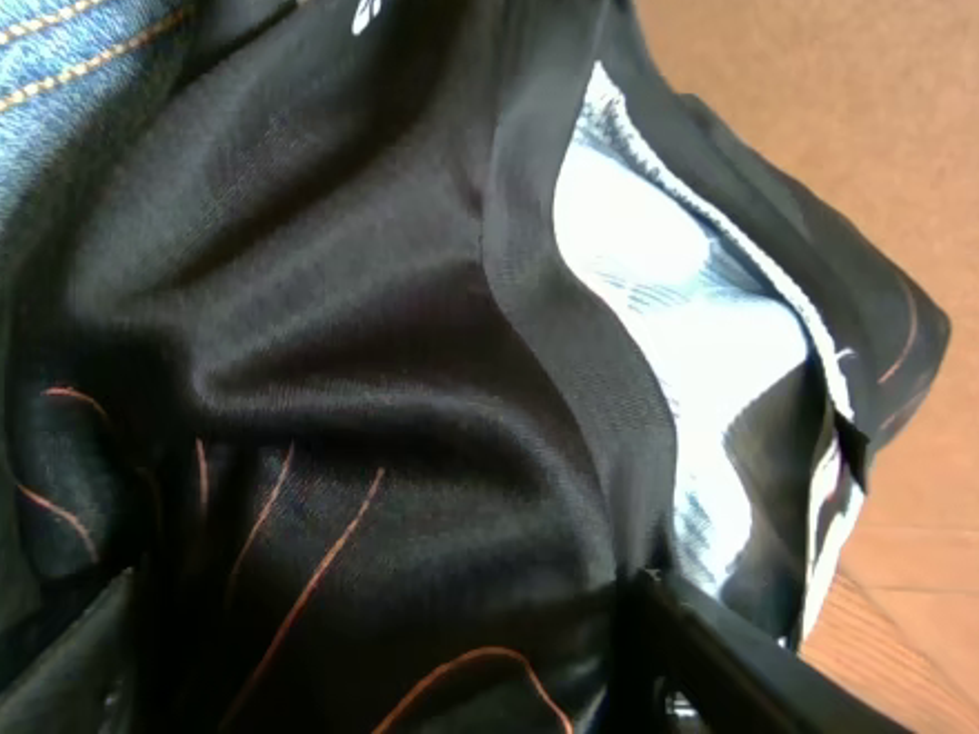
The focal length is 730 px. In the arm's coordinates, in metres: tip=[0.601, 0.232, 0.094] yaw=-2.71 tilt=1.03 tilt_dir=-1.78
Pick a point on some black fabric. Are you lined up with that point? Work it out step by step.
Black fabric: at (339, 419)
Going straight down, the gripper lands at: (390, 591)
Gap right in the picture ≈ -0.019 m
Gap up in the picture ≈ 0.020 m
Picture right, in the arm's axes = (cos(yaw), sin(yaw)) = (cos(-2.71), sin(-2.71)) = (-0.908, -0.418)
Picture up, in the arm's axes = (-sin(yaw), cos(yaw)) = (0.418, -0.908)
Move = gap right · picture right + gap up · picture up = -0.019 · (-0.908, -0.418) + 0.020 · (0.418, -0.908) = (0.026, -0.010) m
Goal = tip + move = (0.601, 0.232) + (0.026, -0.010) = (0.627, 0.222) m
Length of the move = √(0.026² + (-0.010)²) = 0.028 m
Lined up (within 0.02 m)? 0.028 ≥ 0.02, so no
